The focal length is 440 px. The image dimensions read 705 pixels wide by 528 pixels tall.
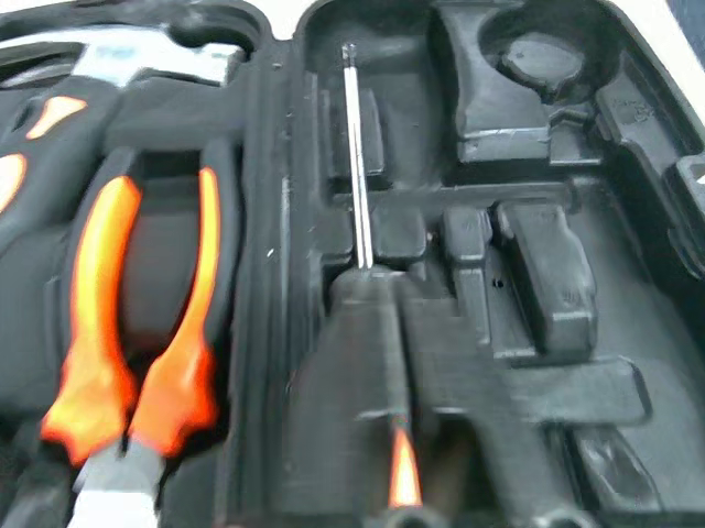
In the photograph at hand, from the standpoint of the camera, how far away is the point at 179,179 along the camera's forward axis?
0.152 m

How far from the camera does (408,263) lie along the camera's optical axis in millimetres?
131

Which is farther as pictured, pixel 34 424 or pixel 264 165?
pixel 264 165

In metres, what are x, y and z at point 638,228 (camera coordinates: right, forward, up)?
(0.099, 0.150, 0.013)

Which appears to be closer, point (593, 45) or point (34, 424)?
point (34, 424)

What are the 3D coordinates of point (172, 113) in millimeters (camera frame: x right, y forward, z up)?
(-65, 157, 55)

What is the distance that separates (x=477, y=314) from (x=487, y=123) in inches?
2.87

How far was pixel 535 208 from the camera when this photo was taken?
0.453 ft

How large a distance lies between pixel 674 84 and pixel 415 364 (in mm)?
163

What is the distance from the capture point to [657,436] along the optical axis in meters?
0.119

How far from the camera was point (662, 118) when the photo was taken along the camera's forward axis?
155mm

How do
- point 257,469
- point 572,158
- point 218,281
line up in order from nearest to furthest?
point 257,469, point 218,281, point 572,158

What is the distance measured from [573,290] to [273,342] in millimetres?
86

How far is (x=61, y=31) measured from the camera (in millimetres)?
178

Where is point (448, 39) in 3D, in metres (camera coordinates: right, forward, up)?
(0.039, 0.177, 0.093)

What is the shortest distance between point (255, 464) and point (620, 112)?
0.169m

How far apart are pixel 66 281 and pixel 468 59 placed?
0.524ft

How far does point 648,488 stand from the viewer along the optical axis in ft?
0.340

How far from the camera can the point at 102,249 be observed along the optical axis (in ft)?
0.421

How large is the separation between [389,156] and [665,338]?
0.108 m

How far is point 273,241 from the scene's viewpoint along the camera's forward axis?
12.8 centimetres

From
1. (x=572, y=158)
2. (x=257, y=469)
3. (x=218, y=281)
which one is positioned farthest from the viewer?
(x=572, y=158)

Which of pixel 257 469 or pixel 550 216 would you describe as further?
pixel 550 216
